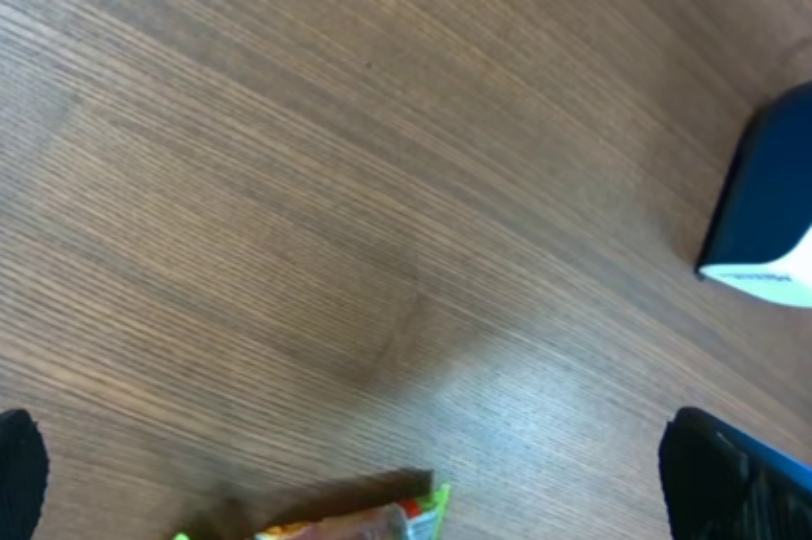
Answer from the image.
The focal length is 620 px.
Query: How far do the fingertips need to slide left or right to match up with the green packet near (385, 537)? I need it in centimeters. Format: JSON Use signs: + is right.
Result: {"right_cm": 1.4}
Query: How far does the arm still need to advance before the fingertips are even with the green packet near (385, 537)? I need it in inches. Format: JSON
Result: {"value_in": 4.4}
